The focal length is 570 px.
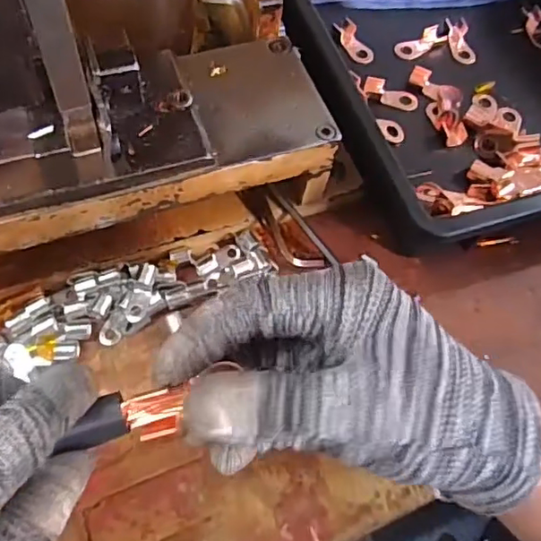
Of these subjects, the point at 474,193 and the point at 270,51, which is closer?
the point at 270,51

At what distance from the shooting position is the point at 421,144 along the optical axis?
16.20 inches

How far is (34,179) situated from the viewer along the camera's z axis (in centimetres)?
25.5

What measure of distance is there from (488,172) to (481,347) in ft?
0.381

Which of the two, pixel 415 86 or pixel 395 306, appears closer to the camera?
pixel 395 306

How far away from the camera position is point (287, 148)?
0.304 meters

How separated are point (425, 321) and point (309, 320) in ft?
0.132

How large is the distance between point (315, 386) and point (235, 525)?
0.466 feet

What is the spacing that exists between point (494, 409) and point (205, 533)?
0.167 meters

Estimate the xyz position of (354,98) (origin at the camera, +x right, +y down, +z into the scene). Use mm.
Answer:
(53, -110, 350)

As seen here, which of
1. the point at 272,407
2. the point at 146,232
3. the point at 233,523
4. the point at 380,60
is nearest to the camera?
the point at 272,407

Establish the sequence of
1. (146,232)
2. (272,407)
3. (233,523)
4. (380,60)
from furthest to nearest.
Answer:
(380,60) → (146,232) → (233,523) → (272,407)

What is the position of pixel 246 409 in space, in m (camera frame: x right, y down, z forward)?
(-0.008, 0.044, 0.194)

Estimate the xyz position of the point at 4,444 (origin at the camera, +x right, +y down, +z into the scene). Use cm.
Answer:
(-7.6, 4.8, 16.8)

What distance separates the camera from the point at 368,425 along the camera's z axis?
19.4 centimetres

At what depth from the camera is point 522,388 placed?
212 mm

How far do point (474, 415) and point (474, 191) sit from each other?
23.1cm

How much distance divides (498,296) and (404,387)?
0.664 ft

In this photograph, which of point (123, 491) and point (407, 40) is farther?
point (407, 40)

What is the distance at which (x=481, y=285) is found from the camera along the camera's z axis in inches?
14.70

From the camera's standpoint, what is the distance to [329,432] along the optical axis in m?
0.194

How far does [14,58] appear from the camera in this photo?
0.180 meters

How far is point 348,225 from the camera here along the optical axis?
1.246ft
